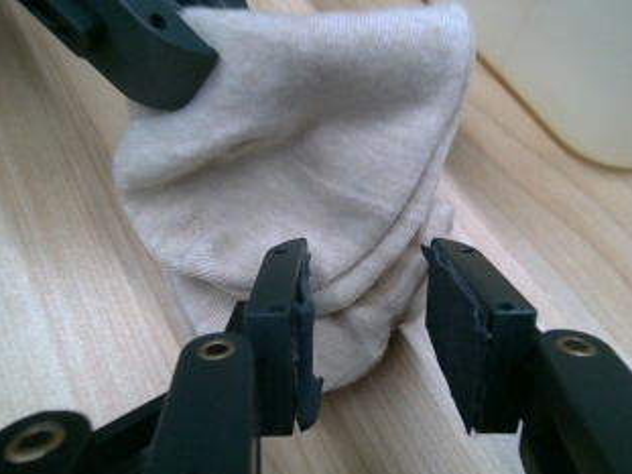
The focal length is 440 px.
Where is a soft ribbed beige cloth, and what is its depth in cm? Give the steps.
Pixel: (299, 153)
Endpoints: (117, 158), (433, 201)
Size in pixels = sqrt((433 - 117)^2 + (201 - 158)^2) = 319 px
Actual size ≈ 6.5 cm
Depth = focal length * actual size / size in pixels = 440 * 6.5 / 319 = 9.0 cm
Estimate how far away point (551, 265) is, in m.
0.131
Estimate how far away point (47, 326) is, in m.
0.114
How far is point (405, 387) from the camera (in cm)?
11.4
